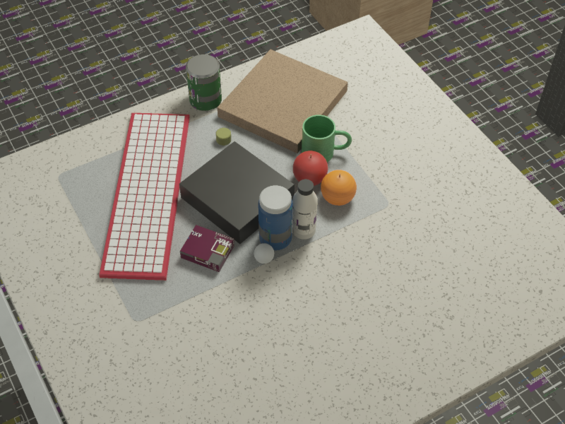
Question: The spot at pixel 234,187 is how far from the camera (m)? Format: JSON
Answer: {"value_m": 1.79}

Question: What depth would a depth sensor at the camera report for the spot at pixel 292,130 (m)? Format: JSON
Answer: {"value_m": 1.91}

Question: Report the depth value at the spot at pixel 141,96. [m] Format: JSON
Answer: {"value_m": 3.32}

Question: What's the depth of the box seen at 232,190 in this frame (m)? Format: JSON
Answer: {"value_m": 1.79}

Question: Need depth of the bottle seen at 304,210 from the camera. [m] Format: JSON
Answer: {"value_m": 1.70}

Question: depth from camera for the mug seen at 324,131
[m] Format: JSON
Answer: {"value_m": 1.91}

